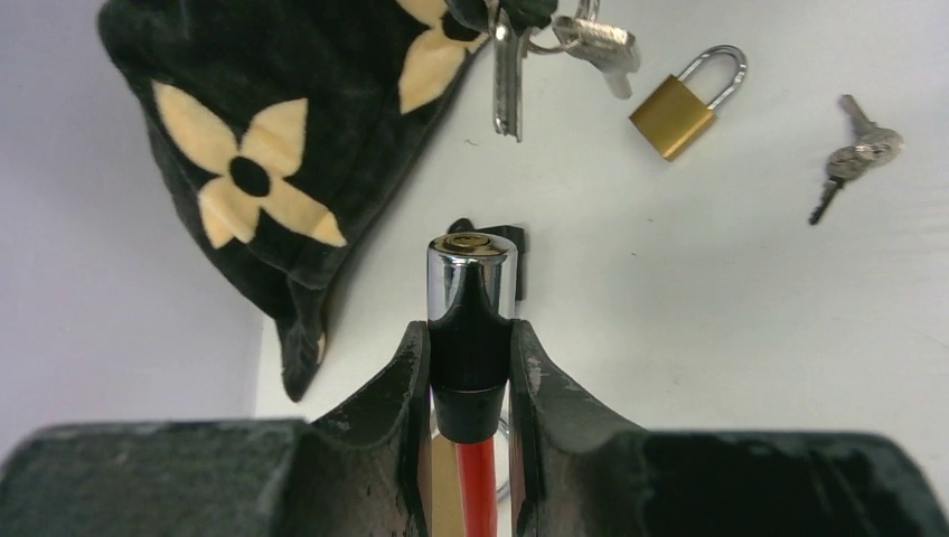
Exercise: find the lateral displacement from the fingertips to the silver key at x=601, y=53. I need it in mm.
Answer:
27 right
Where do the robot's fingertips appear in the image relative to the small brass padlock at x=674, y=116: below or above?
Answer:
below
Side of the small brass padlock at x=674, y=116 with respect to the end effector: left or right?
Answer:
right
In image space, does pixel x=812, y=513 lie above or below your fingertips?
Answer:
below
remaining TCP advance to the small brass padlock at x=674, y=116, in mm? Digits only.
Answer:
140
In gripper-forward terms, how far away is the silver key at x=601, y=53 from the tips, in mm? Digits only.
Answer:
18
